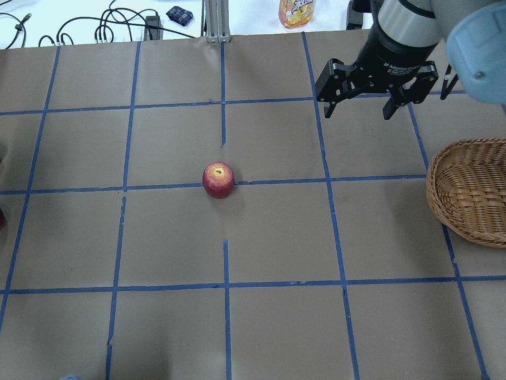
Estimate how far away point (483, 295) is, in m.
0.748
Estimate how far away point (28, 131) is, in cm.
98.5
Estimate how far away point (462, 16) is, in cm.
27.5
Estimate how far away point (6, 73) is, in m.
1.069
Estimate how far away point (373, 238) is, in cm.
80.7
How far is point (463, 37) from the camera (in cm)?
27.5
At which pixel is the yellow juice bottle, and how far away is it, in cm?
(292, 14), 113.6 cm
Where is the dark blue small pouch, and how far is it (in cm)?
(181, 16), 120.3 cm
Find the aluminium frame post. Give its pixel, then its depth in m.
(215, 25), 1.008 m
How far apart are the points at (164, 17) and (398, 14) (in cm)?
100.2
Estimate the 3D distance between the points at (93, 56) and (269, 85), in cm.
52.3
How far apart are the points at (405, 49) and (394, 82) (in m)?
0.049
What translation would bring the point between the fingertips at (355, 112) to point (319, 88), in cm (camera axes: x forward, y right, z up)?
-6.7, -7.4, 1.9
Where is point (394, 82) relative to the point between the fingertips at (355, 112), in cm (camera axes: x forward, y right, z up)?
-12.4, 0.1, 1.1
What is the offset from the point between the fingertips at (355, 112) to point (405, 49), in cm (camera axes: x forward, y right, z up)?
-16.7, -0.8, 3.4
